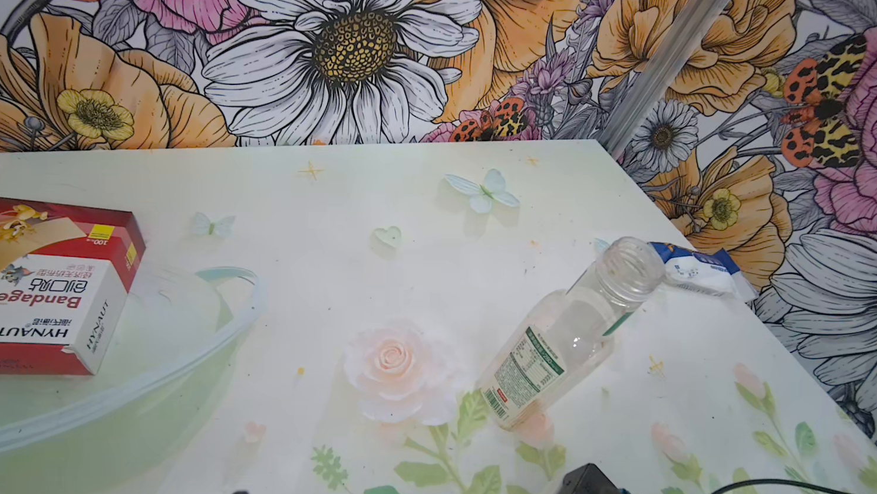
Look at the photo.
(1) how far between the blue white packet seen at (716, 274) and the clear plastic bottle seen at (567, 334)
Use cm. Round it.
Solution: 43 cm
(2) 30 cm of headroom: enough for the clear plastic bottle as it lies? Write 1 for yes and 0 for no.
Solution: 1
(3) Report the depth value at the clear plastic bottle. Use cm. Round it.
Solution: 29 cm
